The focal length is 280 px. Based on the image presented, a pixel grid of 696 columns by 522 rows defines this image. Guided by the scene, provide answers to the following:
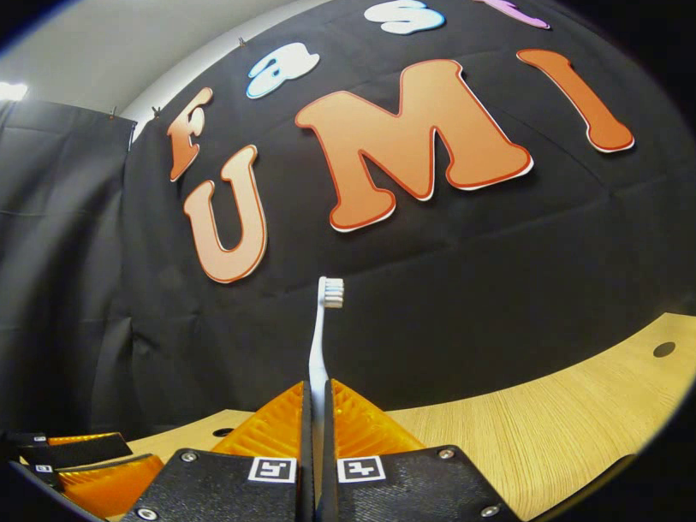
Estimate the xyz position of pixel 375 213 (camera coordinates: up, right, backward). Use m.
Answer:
(0.081, 0.042, -0.408)

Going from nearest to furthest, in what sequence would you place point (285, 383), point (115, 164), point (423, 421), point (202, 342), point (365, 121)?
1. point (423, 421)
2. point (365, 121)
3. point (285, 383)
4. point (202, 342)
5. point (115, 164)

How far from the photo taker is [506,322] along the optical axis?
34.3 centimetres

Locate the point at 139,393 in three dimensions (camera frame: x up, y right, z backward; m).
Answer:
(-0.433, -0.579, -0.526)

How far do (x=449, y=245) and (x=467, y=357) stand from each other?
0.631 feet

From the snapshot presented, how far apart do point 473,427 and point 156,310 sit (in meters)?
0.78

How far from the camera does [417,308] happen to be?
15.53 inches

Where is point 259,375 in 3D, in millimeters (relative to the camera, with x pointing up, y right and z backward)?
(-280, -184, -522)

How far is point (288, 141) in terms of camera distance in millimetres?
470

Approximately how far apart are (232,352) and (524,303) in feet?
1.92

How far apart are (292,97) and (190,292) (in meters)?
0.58

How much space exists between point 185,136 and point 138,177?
242mm

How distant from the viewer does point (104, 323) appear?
1.773 feet

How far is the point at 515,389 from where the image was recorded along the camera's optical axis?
0.33m

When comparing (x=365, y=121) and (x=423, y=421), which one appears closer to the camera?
(x=423, y=421)

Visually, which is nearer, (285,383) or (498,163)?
(498,163)

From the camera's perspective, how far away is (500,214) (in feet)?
1.10

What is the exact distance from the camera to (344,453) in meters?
0.07

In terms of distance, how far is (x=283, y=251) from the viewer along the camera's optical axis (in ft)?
1.59

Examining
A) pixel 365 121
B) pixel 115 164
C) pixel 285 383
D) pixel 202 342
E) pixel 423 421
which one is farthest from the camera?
pixel 115 164

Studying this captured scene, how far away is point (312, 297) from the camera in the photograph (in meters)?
0.47

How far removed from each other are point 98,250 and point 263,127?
25.92 inches

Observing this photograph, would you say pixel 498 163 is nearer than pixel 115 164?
Yes
